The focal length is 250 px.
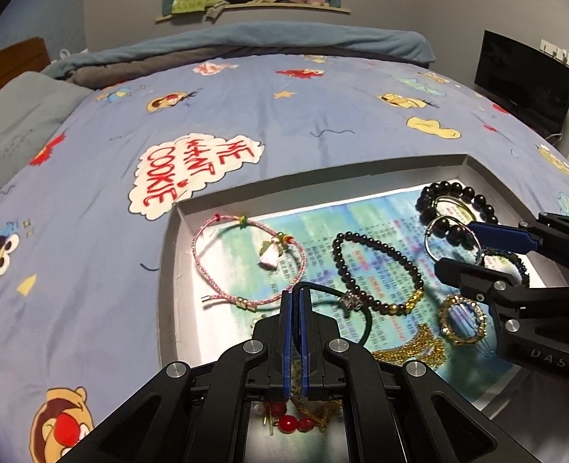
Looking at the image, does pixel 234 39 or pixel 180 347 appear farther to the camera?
pixel 234 39

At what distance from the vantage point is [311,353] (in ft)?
0.241

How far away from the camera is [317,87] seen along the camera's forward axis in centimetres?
45.7

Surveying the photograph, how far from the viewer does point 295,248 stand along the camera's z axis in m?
0.173

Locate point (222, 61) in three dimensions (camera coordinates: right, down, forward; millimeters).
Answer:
(-222, -591, 700)

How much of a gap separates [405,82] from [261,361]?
748 mm

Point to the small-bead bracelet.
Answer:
[377,269]

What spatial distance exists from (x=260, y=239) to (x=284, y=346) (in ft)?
0.349

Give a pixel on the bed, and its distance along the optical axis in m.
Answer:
(297,103), 0.381 m

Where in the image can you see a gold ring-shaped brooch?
(463, 320)

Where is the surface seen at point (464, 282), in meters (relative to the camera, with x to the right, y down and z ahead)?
(0.097, 0.027, 0.106)

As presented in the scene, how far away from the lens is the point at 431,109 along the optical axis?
40.2 centimetres

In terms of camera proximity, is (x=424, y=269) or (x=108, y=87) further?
(x=108, y=87)

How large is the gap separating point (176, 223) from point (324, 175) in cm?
11.4

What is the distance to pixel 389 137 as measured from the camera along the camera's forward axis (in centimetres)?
29.2

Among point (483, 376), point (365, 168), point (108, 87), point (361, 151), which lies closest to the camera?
point (483, 376)

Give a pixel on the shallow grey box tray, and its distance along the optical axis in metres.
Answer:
(168,253), 0.140 metres

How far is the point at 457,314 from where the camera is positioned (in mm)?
129

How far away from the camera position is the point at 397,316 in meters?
0.135

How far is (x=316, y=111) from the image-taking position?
354 mm

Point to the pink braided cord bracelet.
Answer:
[249,269]

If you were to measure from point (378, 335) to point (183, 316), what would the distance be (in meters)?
0.113
